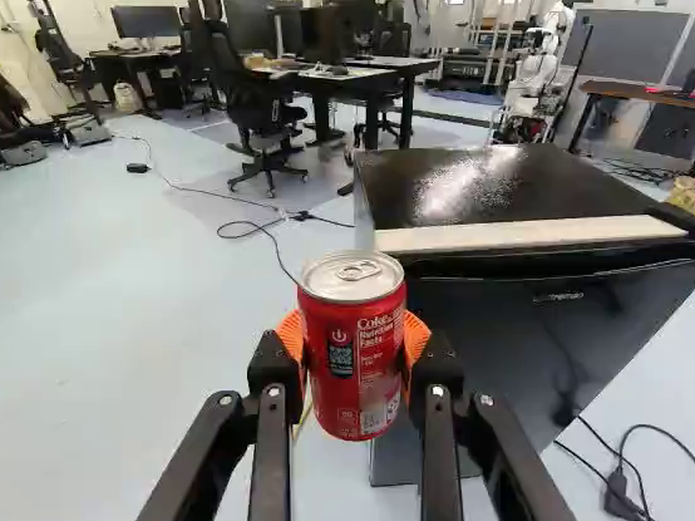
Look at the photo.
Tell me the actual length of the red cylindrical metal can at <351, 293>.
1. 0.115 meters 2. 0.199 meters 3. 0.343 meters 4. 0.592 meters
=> 1
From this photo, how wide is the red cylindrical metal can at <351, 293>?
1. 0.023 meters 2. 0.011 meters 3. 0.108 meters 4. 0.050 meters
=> 4
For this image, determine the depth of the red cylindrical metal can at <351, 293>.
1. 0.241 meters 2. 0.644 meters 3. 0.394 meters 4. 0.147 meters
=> 4
